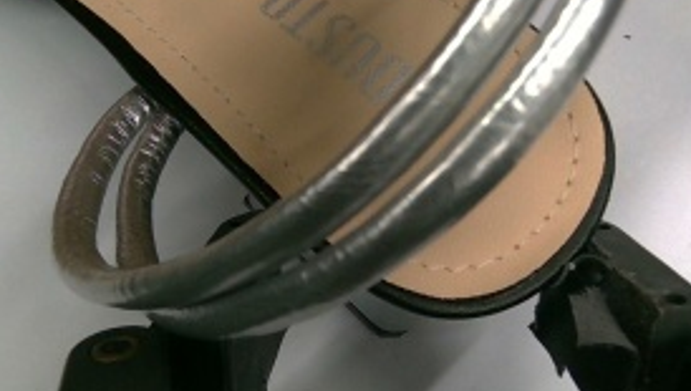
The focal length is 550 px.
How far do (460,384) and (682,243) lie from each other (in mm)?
68

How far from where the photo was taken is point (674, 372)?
0.07 metres

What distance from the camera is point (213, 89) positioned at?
9.0 centimetres

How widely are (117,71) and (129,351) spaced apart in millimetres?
98

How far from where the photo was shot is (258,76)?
89 millimetres

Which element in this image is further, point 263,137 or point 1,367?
point 1,367

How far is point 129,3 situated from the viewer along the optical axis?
98 millimetres

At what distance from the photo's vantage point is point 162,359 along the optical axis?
0.220 ft

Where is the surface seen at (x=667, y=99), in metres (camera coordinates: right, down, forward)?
(0.087, -0.026, 0.146)

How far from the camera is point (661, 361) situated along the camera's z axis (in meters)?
0.07

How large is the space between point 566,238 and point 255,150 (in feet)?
0.16

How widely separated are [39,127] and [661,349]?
5.62 inches

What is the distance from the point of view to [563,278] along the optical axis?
3.34 inches

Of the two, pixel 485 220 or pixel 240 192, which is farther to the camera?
pixel 240 192

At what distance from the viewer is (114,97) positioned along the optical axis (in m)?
0.14

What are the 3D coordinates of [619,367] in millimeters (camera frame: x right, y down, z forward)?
(38, 24, 73)

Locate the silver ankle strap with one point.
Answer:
(389,160)
